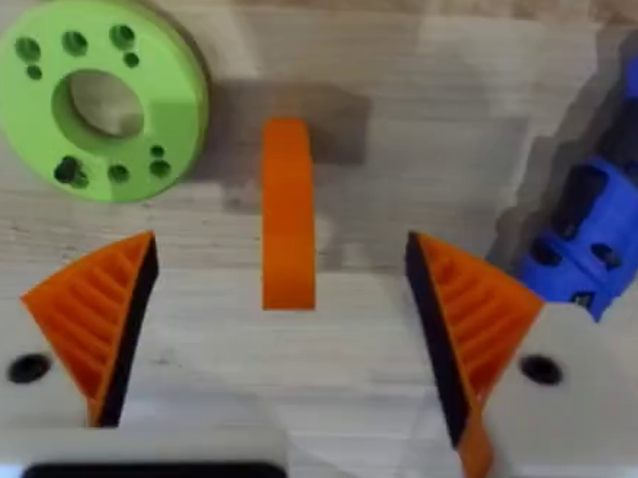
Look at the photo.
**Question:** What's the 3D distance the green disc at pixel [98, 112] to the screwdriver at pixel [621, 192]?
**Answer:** Around 9.2 inches.

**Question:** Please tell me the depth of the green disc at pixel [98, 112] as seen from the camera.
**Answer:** Around 9.2 inches.

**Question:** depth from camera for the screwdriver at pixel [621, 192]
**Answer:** Around 9.4 inches.

